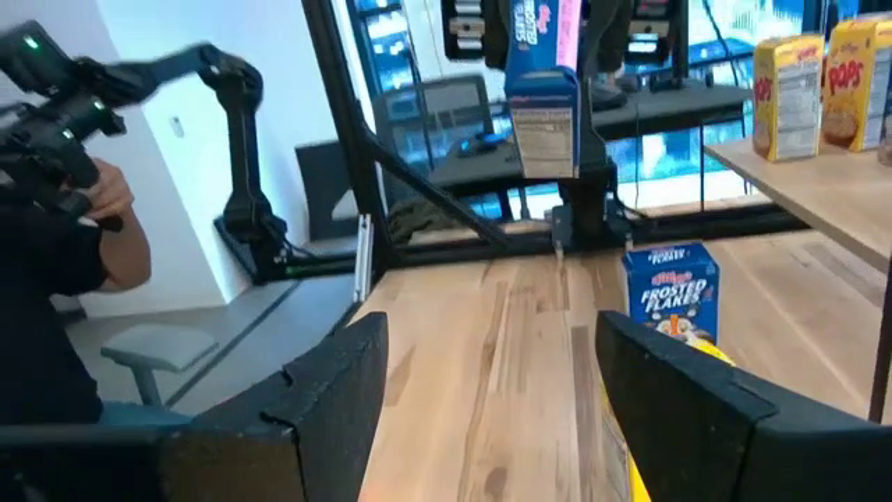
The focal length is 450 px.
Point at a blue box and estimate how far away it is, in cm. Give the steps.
Pixel: (673, 271)
Opposite edges: (629, 293), (717, 293)
Apparent size = 717 - 629 = 88 px
Actual size ≈ 7.3 cm
Depth = focal length * actual size / apparent size = 450 * 7.3 / 88 = 37.3 cm
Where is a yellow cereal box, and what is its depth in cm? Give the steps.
Pixel: (785, 56)
Opposite edges: (788, 38), (788, 158)
Apparent size = 158 - 38 = 120 px
Actual size ≈ 12.2 cm
Depth = focal length * actual size / apparent size = 450 * 12.2 / 120 = 45.8 cm
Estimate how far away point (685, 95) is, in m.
1.090
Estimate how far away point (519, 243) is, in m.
0.770
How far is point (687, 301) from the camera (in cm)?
39.1
